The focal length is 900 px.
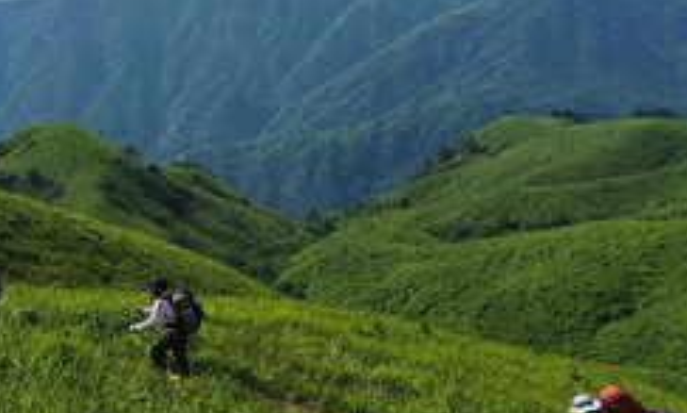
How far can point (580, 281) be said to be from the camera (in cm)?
7159

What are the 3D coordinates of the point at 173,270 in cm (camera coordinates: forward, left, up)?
(4749, 902, -334)

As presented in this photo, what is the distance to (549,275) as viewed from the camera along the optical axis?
7397 centimetres

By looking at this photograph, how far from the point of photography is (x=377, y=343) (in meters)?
23.6

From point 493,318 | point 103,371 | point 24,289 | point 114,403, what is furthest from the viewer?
point 493,318

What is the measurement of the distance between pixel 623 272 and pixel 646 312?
525 centimetres

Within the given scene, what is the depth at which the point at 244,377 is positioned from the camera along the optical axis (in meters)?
17.4

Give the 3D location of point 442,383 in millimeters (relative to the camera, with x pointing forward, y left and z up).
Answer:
(20884, -2020, -3772)

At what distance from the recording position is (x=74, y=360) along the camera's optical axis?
12.3 m

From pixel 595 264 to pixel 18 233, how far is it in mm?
46843

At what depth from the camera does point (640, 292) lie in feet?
225

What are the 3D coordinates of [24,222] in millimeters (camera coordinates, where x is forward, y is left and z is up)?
(42675, 15597, -839)

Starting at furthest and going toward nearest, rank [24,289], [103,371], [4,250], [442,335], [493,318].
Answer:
[493,318]
[4,250]
[442,335]
[24,289]
[103,371]

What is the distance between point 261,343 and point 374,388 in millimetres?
2662

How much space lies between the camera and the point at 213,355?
1795 cm

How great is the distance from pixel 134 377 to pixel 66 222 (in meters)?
36.6

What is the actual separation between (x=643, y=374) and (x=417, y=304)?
30.9 meters

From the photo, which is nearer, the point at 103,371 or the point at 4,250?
the point at 103,371

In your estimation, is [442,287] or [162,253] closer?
[162,253]

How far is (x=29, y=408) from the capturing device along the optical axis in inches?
333

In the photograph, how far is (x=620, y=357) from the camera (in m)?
62.7

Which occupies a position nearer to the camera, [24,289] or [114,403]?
[114,403]

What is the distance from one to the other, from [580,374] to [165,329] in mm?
19046
